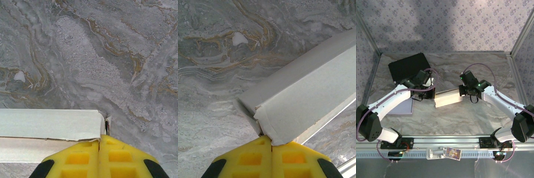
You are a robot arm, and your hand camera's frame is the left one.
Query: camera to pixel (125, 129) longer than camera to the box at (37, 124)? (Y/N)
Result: Y
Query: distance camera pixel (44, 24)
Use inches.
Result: Estimated at 10.2 inches.
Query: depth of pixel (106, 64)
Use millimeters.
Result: Looks like 234 millimeters.
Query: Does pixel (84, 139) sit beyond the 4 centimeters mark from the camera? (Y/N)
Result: Y
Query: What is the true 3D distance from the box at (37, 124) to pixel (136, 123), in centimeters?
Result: I get 16.2 centimeters.
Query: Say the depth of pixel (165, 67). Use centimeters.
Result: Estimated at 21.9 centimeters.
